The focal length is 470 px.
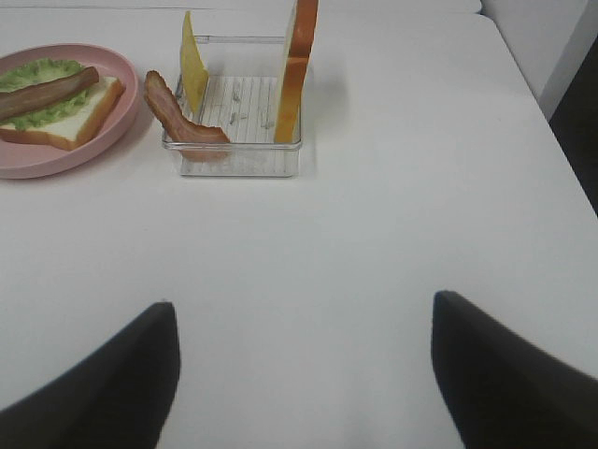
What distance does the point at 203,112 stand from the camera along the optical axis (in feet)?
1.757

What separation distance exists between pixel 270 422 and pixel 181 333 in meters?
0.096

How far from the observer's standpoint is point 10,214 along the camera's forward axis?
438mm

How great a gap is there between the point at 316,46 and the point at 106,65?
26.6 centimetres

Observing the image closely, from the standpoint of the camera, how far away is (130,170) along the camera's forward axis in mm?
476

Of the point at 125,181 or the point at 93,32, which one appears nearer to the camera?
the point at 125,181

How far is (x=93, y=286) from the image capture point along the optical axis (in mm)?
389

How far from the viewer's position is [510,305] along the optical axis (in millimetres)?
382

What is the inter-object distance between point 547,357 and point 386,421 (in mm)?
265

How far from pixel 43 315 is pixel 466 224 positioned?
0.370m

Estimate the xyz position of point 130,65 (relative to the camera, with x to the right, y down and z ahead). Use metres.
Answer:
(-0.190, -0.161, 0.532)

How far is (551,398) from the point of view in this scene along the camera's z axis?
2.81 inches

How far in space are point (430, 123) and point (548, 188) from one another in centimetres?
13.8

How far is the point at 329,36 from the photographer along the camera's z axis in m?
0.641

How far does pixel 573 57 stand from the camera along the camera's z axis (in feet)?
1.694

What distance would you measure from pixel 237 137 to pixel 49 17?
14.55 inches

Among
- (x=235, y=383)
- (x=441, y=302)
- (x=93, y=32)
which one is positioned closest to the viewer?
(x=441, y=302)

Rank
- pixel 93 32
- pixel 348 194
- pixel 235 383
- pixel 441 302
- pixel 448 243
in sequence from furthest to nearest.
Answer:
pixel 93 32 > pixel 348 194 > pixel 448 243 > pixel 235 383 > pixel 441 302

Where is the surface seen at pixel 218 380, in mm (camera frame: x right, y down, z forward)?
(-58, 125, 340)

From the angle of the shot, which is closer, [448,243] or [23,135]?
[448,243]

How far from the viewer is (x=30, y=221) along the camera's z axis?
43.3 cm

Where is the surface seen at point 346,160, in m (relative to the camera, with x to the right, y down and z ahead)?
(0.050, -0.049, 0.489)

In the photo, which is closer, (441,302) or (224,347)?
(441,302)
